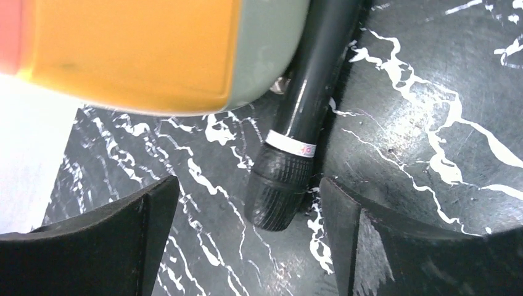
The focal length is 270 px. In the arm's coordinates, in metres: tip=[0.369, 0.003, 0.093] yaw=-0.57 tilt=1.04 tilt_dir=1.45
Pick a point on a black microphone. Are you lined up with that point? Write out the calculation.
Black microphone: at (289, 160)
Where the gripper would land, going straight down: (284, 177)
Offset right in the image ≈ 0.002 m
Offset up in the image ≈ 0.011 m
Image right, in the arm's axes = (cos(yaw), sin(yaw)) = (cos(-0.57), sin(-0.57)) = (0.842, -0.540)
Image up, in the arm's axes = (-sin(yaw), cos(yaw)) = (0.540, 0.842)
Move = offset right * image right + offset up * image up = 0.002 * (0.842, -0.540) + 0.011 * (0.540, 0.842) = (0.008, 0.008) m
Goal = tip + move = (0.369, 0.003) + (0.008, 0.008) = (0.377, 0.011) m
Length of the move = sqrt(0.008^2 + 0.008^2) = 0.011 m
Lined up (within 0.02 m)? 0.011 < 0.02, so yes
